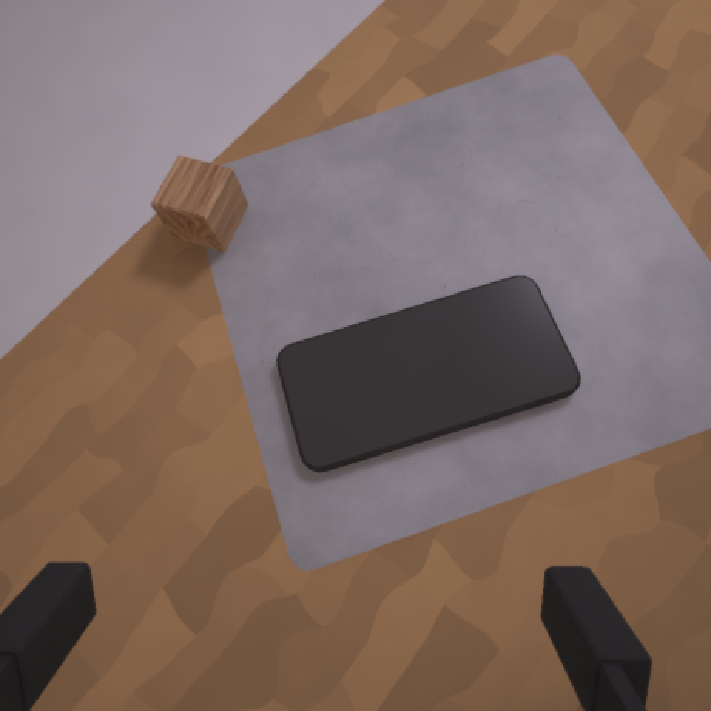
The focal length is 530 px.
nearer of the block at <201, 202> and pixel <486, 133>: the block at <201, 202>
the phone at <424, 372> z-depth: 27.0 centimetres
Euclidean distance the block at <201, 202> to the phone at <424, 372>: 15.1 centimetres
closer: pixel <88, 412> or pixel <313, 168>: pixel <88, 412>
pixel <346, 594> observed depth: 24.3 centimetres
